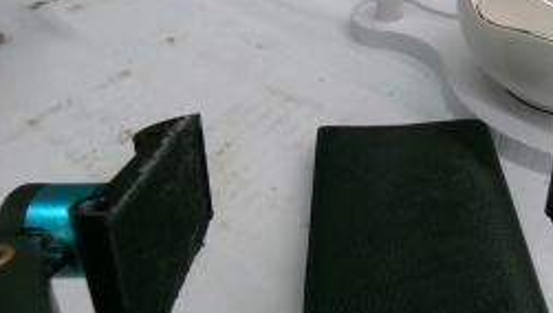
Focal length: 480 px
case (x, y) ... column 432, row 270
